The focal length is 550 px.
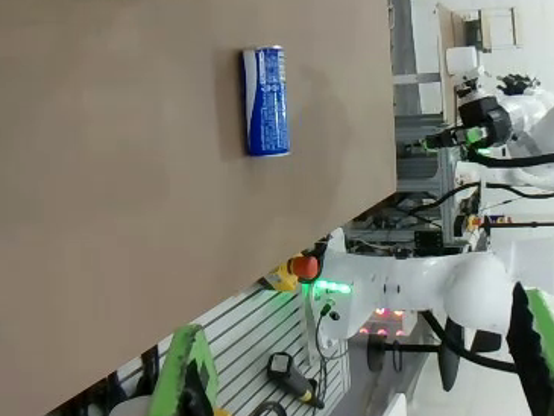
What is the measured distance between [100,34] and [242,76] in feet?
0.776

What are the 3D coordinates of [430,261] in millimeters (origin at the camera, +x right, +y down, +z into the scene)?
(313, 113, 1097)

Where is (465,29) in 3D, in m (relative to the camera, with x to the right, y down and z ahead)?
(1.108, -1.063, 3.019)

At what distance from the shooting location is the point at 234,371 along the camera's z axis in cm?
91.4

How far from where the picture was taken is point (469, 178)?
9.516ft

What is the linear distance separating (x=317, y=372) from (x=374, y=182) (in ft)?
1.441

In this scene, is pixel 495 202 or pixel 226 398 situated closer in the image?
pixel 226 398

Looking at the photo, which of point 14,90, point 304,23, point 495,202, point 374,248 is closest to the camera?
point 14,90

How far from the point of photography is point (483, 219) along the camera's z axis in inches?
127.95

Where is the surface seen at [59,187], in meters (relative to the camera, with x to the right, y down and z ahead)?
(-0.179, -0.015, 0.430)

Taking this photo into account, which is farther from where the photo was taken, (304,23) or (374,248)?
(374,248)

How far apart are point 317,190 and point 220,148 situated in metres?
0.273

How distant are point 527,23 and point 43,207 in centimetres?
436.4

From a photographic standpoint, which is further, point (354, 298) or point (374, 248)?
point (374, 248)

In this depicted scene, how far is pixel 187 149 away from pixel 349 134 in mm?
475

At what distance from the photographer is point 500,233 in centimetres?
358.6

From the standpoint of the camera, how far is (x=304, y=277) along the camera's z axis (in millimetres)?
973

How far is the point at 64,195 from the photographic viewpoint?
1.422 feet

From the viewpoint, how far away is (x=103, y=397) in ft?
2.075

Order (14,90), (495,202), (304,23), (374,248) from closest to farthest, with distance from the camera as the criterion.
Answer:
(14,90) → (304,23) → (374,248) → (495,202)

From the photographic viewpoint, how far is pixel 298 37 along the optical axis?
2.580ft

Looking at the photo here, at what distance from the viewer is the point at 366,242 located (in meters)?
3.266

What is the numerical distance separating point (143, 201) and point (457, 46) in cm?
276.5
